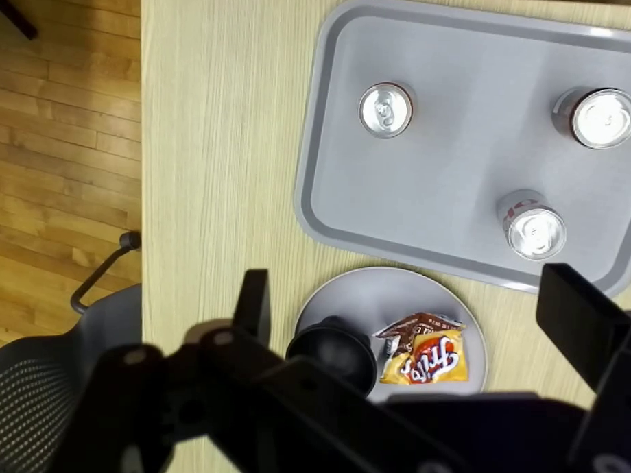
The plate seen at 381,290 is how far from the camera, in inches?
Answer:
26.6 in
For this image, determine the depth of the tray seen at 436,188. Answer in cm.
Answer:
62.0 cm
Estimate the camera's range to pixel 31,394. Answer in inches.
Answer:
41.3 in
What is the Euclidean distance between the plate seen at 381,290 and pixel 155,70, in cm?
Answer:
42.3 cm
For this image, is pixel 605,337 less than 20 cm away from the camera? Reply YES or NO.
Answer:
YES
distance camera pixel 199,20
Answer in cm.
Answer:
63.4 cm
